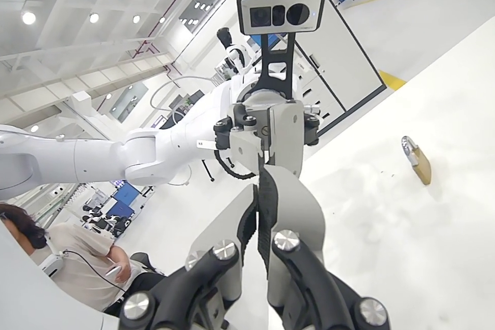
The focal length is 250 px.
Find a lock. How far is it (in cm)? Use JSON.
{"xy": [416, 161], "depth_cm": 29.5}
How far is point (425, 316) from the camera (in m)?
0.206
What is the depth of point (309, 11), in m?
0.178
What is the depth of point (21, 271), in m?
0.324
